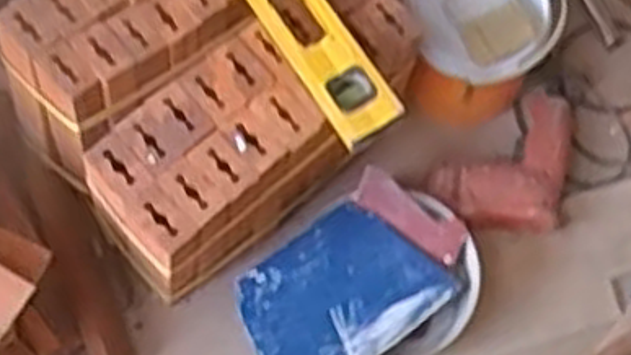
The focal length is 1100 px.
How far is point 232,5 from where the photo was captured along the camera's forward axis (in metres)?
1.094

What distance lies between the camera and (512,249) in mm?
1225

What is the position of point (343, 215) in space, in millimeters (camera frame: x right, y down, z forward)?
(29, 40, 1158)

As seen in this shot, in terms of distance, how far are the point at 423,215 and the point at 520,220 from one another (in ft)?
0.392

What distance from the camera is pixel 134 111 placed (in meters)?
1.036

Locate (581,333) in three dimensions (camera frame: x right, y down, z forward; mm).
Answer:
(287, 168, 1185)

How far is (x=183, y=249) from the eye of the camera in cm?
101.7

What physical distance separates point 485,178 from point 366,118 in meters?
0.233

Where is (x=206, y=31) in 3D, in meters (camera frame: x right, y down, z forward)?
(-0.108, -0.145, 1.094)

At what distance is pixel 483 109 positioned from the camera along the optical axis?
50.06 inches

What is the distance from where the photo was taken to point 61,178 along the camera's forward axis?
1197 millimetres

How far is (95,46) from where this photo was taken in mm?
1058

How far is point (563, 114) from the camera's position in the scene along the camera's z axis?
1.288 metres

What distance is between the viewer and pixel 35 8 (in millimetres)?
1076
